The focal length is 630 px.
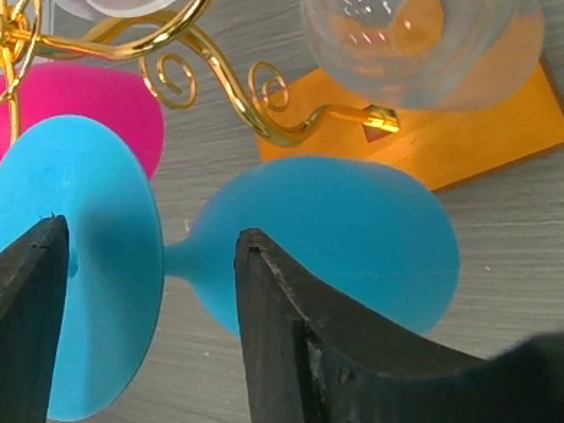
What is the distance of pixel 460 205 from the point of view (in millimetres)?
444

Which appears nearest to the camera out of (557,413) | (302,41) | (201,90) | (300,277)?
(557,413)

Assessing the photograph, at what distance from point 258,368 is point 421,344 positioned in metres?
0.040

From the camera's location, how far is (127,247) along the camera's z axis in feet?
0.463

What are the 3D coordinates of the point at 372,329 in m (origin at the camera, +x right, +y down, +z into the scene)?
(0.012, 0.016, 0.091)

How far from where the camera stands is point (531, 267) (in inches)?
16.49

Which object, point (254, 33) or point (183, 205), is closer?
point (254, 33)

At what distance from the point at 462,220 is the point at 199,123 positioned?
26.0 cm

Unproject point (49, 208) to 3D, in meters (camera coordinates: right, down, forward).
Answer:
(-0.060, -0.001, 0.155)

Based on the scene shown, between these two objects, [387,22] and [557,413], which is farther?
[387,22]

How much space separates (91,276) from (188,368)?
18.25 inches

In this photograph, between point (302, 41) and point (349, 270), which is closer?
point (349, 270)

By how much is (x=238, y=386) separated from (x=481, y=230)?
245 millimetres

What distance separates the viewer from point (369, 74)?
222mm

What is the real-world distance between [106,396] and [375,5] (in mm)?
143

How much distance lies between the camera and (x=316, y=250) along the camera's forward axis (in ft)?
0.689

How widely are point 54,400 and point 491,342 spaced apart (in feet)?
1.119

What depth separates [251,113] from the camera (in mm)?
331

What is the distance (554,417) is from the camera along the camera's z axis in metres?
0.040

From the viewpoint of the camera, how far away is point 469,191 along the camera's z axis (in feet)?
1.450

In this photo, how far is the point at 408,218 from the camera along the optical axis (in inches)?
9.63

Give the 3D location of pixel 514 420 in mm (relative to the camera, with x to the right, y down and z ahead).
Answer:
(14, 13, 44)

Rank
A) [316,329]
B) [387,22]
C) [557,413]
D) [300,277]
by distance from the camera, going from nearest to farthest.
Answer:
[557,413] → [316,329] → [300,277] → [387,22]
